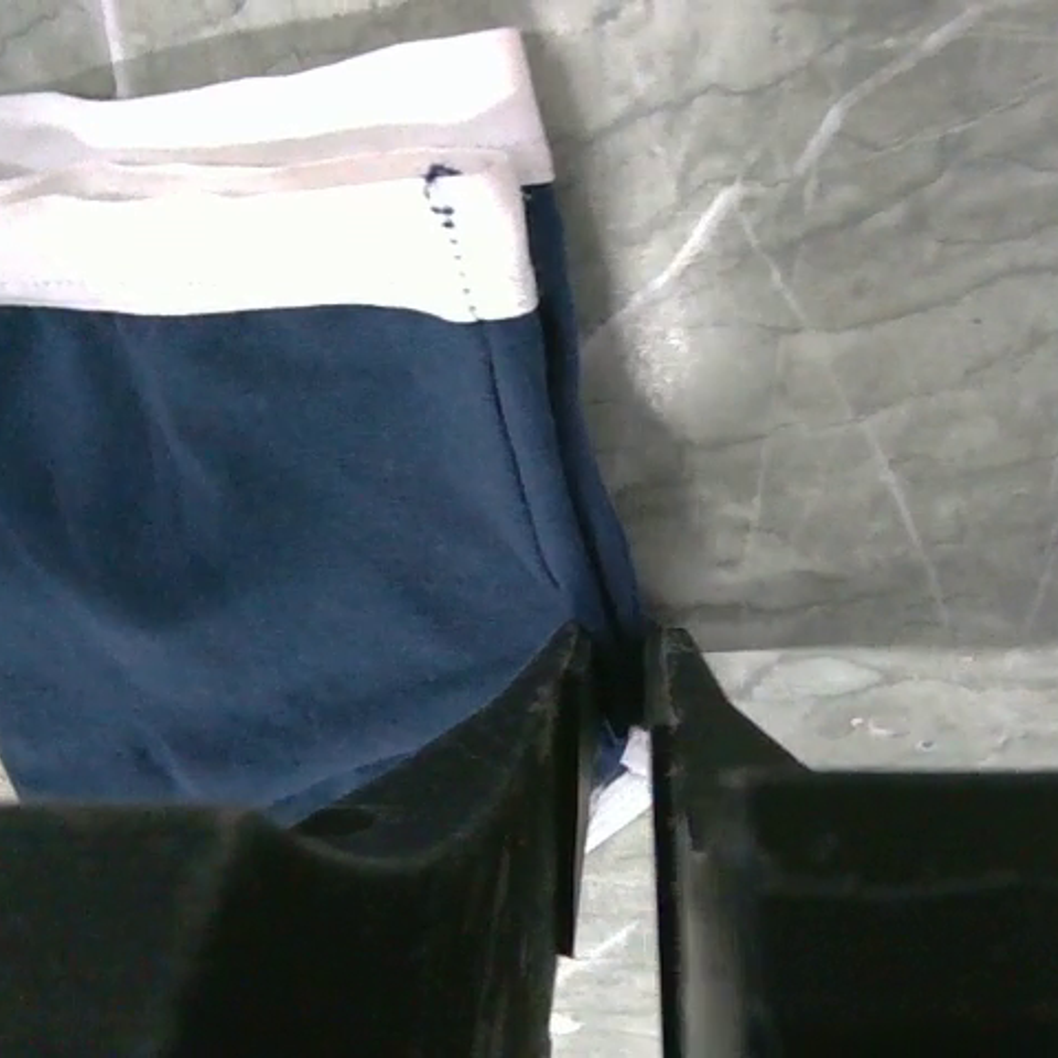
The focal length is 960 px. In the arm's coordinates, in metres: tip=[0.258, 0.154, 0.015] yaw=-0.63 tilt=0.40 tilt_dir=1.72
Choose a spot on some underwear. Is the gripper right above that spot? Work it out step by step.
Underwear: pixel (162, 329)
Going straight down, the gripper lands at: (640, 617)
Offset right in the picture ~ -0.069 m
Offset up in the picture ~ 0.047 m
Picture right, in the arm's axes = (cos(yaw), sin(yaw)) = (cos(-0.63), sin(-0.63)) = (0.808, -0.589)
Picture up, in the arm's axes = (-sin(yaw), cos(yaw)) = (0.589, 0.808)
Move = offset right * picture right + offset up * picture up = -0.069 * (0.808, -0.589) + 0.047 * (0.589, 0.808) = (-0.028, 0.079) m
New position = tip + move = (0.258, 0.154) + (-0.028, 0.079) = (0.230, 0.233) m
Distance to move = sqrt((-0.028)**2 + 0.079**2) = 0.084 m
Lined up (within 0.02 m)? 0.084 >= 0.02, so no
